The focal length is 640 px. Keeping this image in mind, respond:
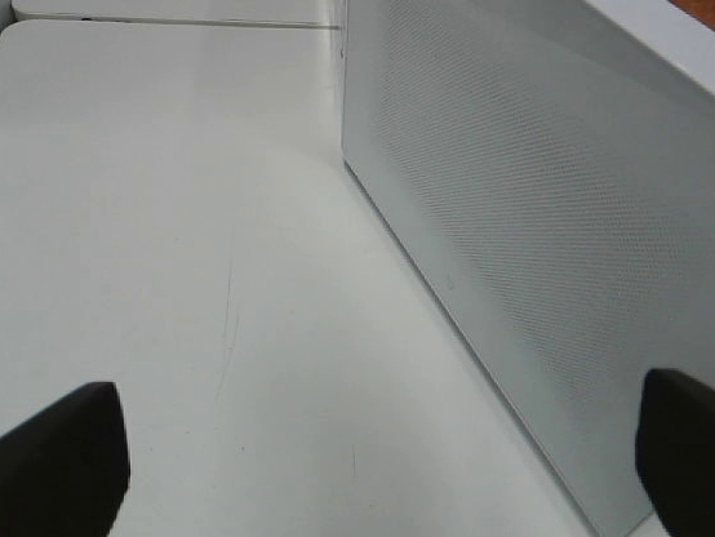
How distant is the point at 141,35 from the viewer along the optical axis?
673 millimetres

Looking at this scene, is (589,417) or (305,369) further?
(305,369)

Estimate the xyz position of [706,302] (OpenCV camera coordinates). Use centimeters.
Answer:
(13.5, 1.3, 24.6)

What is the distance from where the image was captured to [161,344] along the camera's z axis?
1.463 ft

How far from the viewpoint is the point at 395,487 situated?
392mm

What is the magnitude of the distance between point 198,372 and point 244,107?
0.927 feet

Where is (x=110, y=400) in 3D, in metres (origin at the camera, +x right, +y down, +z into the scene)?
(-0.044, 0.023, 0.116)

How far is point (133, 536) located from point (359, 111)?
0.32 meters

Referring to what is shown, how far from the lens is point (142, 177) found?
544 mm

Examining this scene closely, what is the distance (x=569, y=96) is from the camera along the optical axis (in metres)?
0.28

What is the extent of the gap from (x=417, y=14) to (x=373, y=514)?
0.29m

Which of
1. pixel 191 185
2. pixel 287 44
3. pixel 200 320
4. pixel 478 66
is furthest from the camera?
pixel 287 44

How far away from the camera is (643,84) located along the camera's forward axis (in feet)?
0.78

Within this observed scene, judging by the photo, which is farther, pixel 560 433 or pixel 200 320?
pixel 200 320

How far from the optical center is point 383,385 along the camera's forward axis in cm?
43.3

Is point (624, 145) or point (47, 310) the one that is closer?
point (624, 145)

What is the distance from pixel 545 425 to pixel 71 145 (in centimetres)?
45.2

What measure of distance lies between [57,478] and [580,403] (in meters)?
0.30

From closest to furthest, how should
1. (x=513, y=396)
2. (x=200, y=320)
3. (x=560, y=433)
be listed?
(x=560, y=433)
(x=513, y=396)
(x=200, y=320)

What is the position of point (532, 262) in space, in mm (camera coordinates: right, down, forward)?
(95, -3, 344)

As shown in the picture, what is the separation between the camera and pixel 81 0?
70.6cm

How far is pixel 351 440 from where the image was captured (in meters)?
0.41

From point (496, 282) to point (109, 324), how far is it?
268mm
